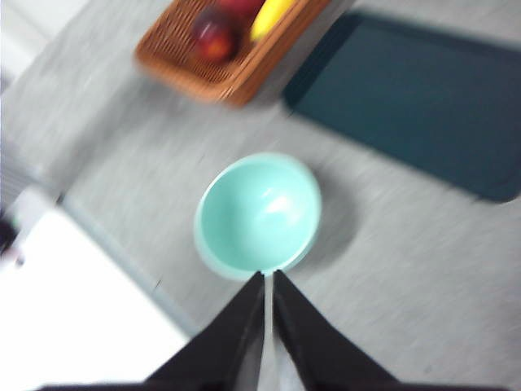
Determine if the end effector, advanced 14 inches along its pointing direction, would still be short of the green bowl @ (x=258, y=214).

No.

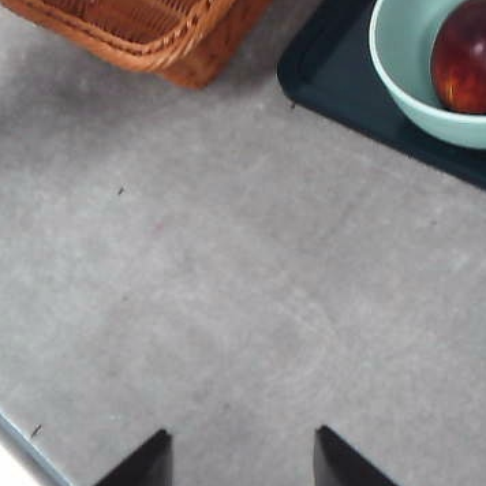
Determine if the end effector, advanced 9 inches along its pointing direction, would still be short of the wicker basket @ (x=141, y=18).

Yes.

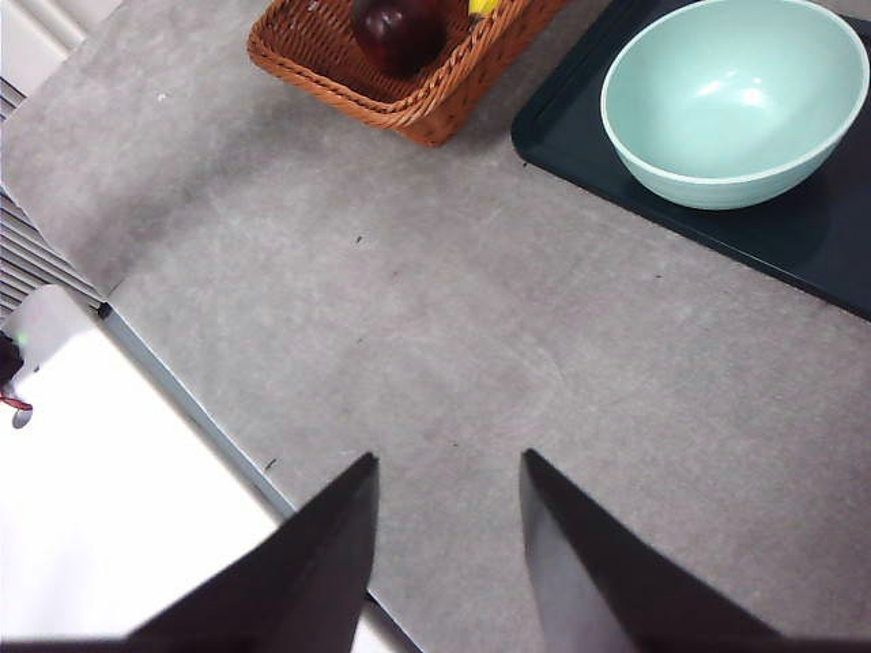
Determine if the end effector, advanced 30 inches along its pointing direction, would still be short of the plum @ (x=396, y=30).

No.

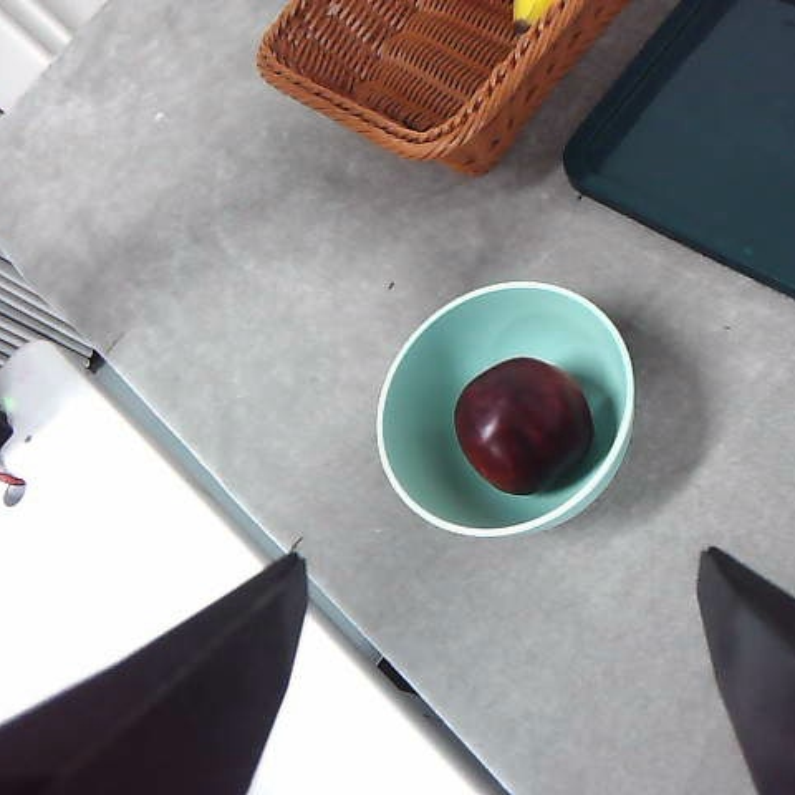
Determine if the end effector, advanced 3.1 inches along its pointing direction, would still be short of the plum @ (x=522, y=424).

Yes.

